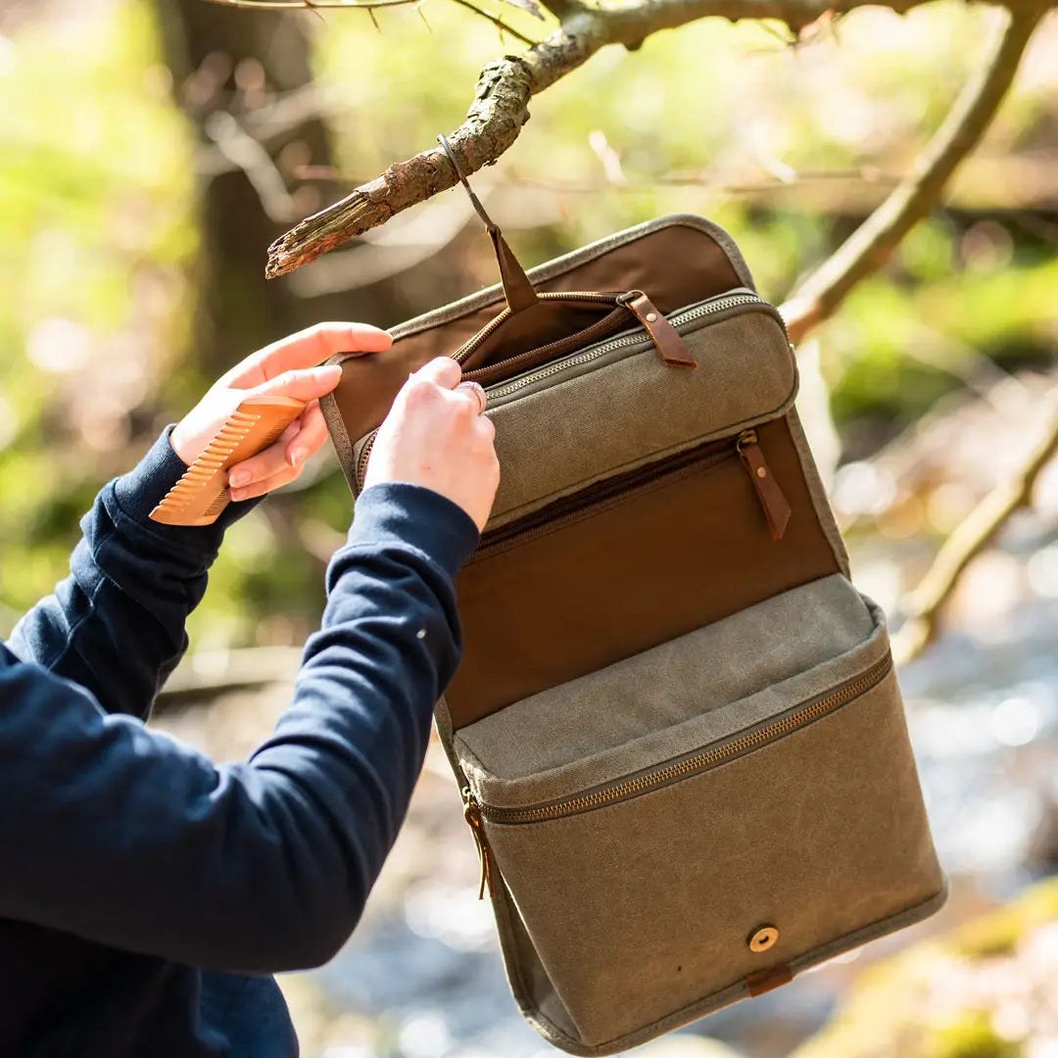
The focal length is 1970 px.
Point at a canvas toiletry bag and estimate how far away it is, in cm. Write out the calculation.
Position in the image: (659, 648)
Edge pixels: (590, 248), (723, 1003)
Span in pixels = √((723 − 590)² + (1003 − 248)²) = 767 px
Actual span ≈ 48.7 cm
Distance from the camera = focal length × actual span ÷ span in pixels = 1970 × 48.7 ÷ 767 = 125.1 cm
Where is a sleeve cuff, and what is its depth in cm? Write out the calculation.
Position in the image: (156, 488)
Edge pixels: (131, 470), (223, 534)
Span in pixels = √((223 − 131)² + (534 − 470)²) = 112 px
Actual span ≈ 7.0 cm
Distance from the camera = focal length × actual span ÷ span in pixels = 1970 × 7.0 ÷ 112 = 123.1 cm
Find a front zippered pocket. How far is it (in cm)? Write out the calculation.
Position in the image: (700, 815)
Edge pixels: (502, 934), (899, 700)
Span in pixels = √((899 − 502)² + (934 − 700)²) = 461 px
Actual span ≈ 29.3 cm
Distance from the camera = focal length × actual span ÷ span in pixels = 1970 × 29.3 ÷ 461 = 125.2 cm
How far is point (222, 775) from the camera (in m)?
0.989
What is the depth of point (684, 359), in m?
1.222
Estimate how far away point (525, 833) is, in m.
1.225
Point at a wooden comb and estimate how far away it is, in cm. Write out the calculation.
Position in the image: (223, 455)
Edge pixels: (167, 524), (283, 397)
Span in pixels = √((283 − 167)² + (524 − 397)²) = 172 px
Actual span ≈ 10.5 cm
Distance from the camera = focal length × actual span ÷ span in pixels = 1970 × 10.5 ÷ 172 = 120.3 cm
